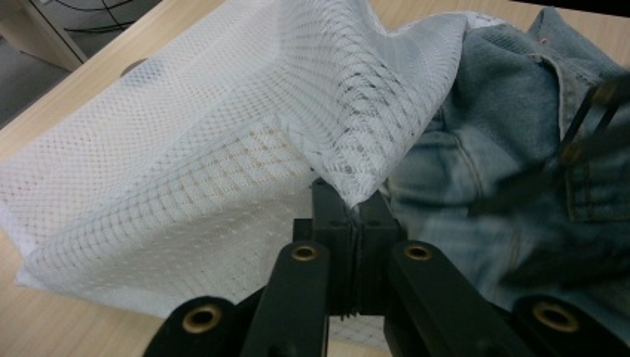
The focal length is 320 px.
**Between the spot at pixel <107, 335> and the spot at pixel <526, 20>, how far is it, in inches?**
Approximately 18.8 inches.

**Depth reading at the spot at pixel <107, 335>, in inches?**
Approximately 8.3 inches.

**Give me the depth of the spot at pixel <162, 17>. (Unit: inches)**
Approximately 16.3 inches.

